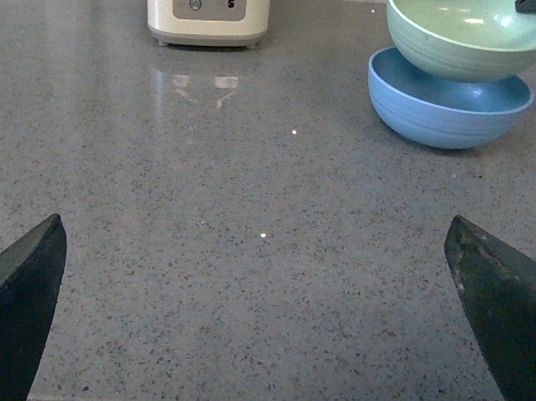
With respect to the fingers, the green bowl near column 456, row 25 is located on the right.
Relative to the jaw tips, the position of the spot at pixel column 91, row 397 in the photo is lower.
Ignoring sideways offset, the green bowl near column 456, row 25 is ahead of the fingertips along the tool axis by 348 mm.
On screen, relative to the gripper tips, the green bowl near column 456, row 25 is higher.
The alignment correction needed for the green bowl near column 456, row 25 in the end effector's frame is 228 mm right and 55 mm down.
